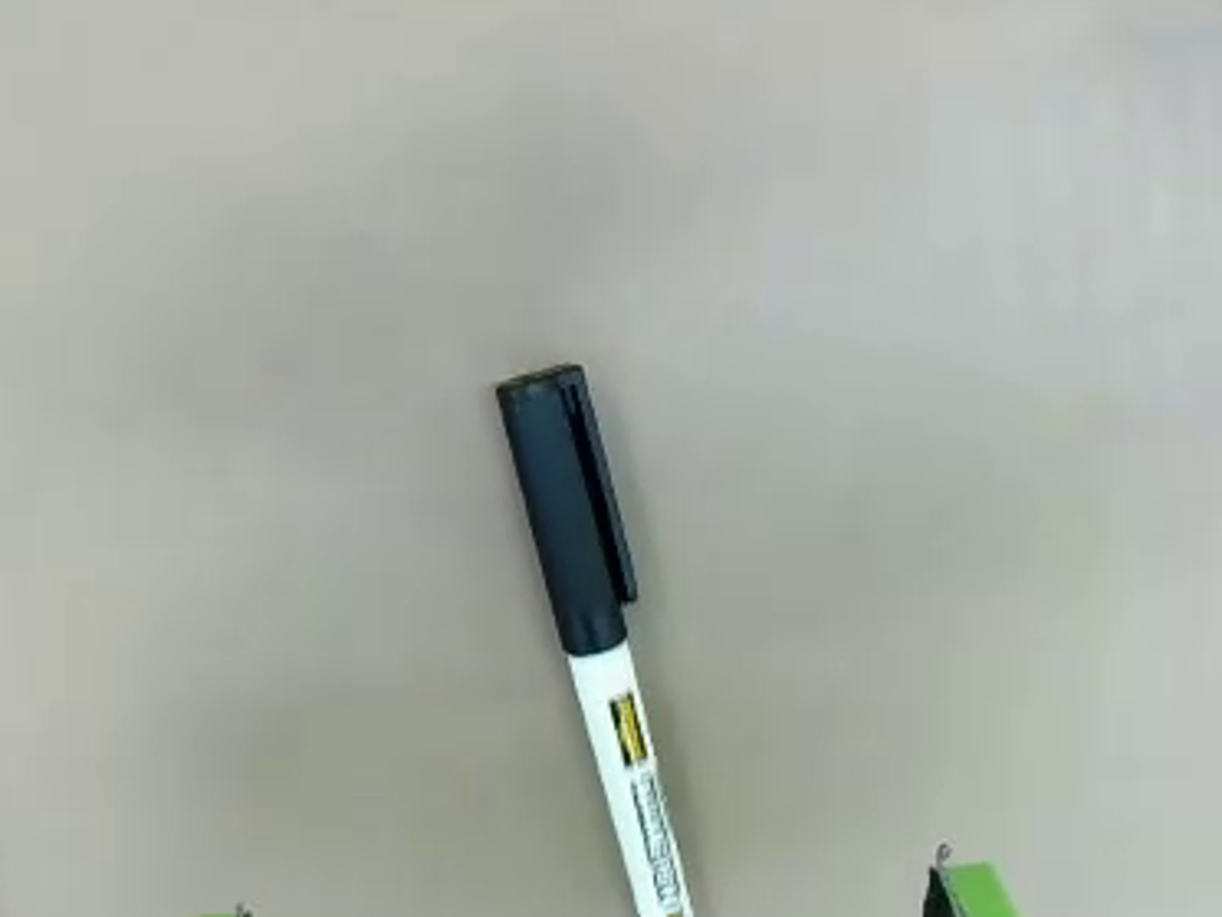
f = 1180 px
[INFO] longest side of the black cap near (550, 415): 5 centimetres
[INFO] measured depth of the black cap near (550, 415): 20 centimetres
